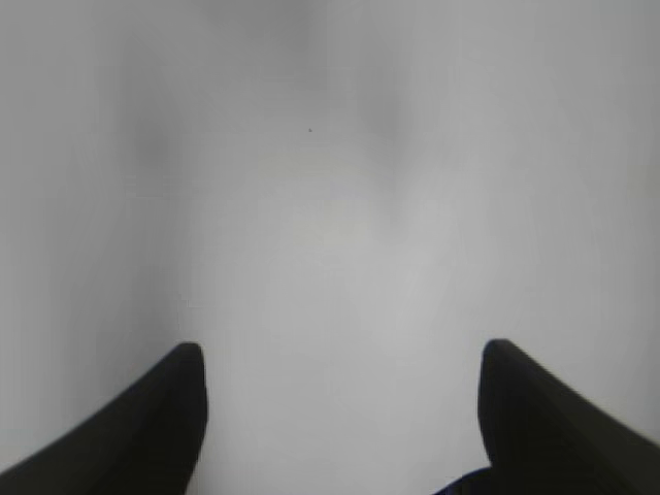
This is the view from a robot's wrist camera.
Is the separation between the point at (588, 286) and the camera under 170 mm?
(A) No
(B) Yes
A
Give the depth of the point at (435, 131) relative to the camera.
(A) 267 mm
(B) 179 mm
A
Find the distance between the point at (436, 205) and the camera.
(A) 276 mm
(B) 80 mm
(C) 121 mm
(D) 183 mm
A
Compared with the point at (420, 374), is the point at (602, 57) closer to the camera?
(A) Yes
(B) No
A
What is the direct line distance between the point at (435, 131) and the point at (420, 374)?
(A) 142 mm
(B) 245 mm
A
